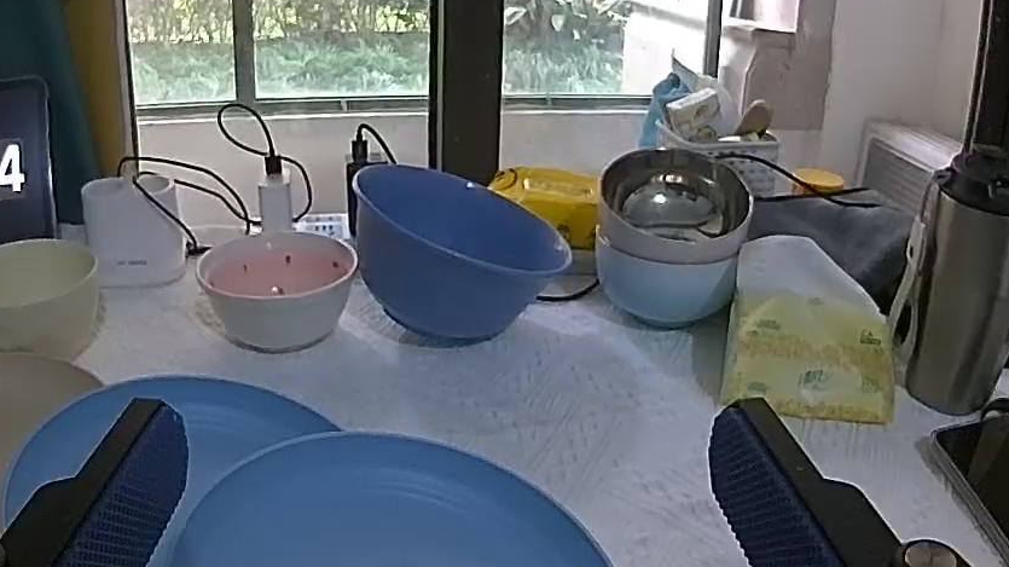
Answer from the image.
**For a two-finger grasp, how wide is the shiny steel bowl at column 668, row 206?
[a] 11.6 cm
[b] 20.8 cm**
a

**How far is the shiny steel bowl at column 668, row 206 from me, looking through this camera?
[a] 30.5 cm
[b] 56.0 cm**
b

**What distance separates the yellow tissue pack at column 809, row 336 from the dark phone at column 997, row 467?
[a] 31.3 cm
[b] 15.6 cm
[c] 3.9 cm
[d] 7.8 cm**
b

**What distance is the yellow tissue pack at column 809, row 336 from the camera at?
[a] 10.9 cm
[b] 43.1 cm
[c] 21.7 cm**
b

